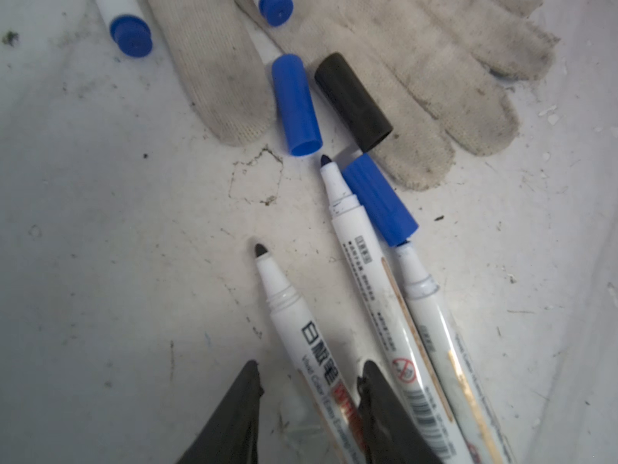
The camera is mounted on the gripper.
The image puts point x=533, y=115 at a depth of 12.0 centimetres.
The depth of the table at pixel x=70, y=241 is 9.9 centimetres.
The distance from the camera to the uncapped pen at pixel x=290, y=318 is 9.1 centimetres.
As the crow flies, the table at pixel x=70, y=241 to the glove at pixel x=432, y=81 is 15.6 centimetres.
